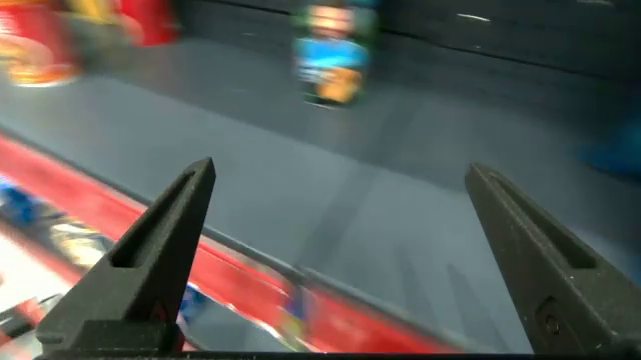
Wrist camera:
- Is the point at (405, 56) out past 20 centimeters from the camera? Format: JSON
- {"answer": true}
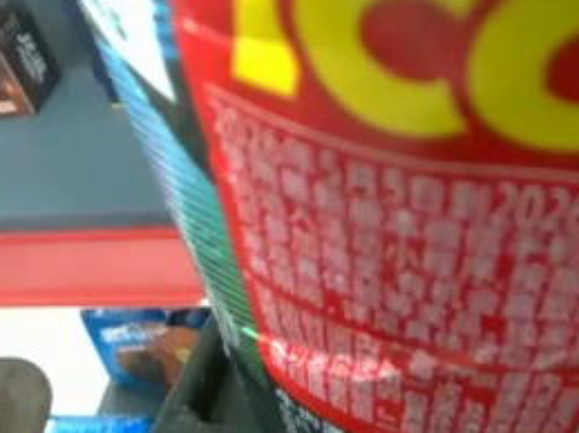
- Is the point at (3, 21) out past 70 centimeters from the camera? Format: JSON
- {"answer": false}
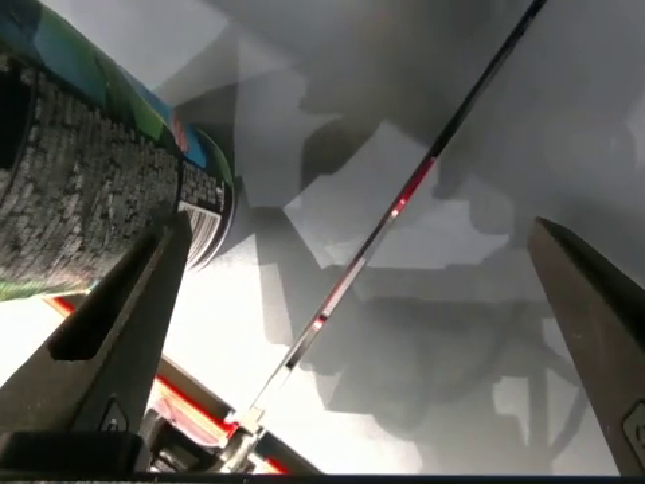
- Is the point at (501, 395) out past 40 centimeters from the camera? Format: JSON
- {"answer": false}
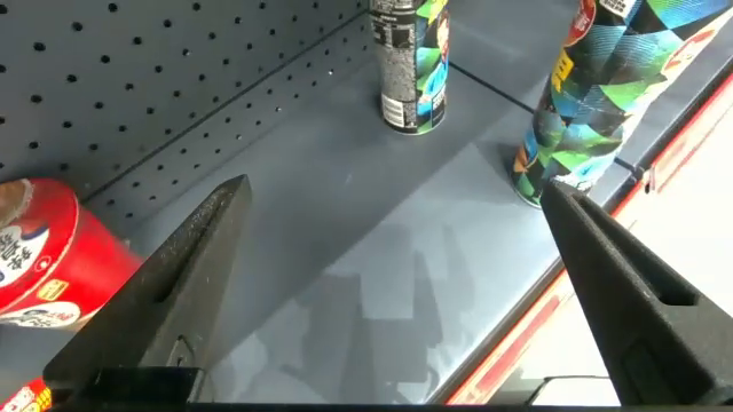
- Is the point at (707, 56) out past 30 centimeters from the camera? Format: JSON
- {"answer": true}
